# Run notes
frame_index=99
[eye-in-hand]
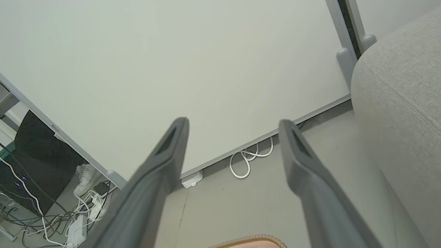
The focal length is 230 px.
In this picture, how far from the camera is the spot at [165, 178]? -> About 8.3cm.
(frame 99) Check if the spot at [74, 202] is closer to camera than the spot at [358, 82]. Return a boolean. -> False
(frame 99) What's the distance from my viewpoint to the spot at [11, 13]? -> About 63.2cm.
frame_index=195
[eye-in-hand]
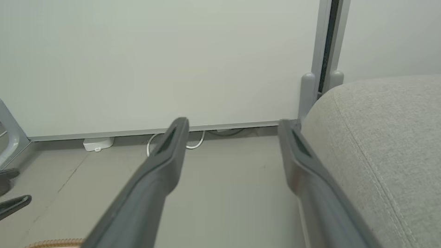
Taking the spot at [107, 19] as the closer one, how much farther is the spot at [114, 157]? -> About 23.5cm.
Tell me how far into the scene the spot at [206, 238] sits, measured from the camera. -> About 53.8cm.
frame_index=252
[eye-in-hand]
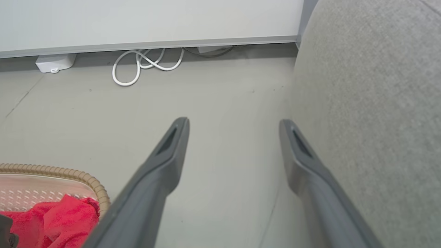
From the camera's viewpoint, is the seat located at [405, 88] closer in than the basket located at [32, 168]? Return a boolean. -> True
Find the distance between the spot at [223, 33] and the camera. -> About 57.3cm.
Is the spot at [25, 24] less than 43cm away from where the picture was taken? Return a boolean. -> False
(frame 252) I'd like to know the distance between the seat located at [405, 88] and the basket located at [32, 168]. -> About 37.8cm.
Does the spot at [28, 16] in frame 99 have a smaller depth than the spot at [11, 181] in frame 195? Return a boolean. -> True
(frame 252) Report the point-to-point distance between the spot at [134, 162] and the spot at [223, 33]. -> About 37.0cm.
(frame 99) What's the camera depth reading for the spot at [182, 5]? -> About 60.6cm.
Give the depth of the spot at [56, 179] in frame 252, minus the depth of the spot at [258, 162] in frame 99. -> -57.3cm.
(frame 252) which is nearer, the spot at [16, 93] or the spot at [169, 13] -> The spot at [169, 13].
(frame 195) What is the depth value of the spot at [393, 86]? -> About 32.0cm.
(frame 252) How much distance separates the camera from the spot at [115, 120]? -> About 54.0cm.
